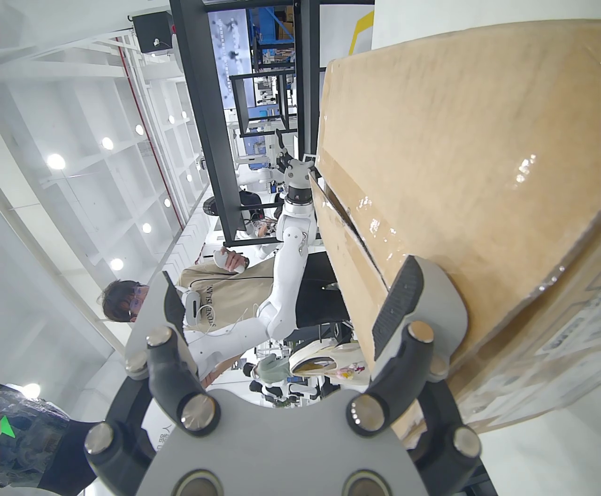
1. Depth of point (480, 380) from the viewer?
The camera is 8.6 cm from point (480, 380).
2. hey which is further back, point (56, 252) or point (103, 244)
Point (103, 244) is deeper.
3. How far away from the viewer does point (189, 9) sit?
Around 57.3 cm.
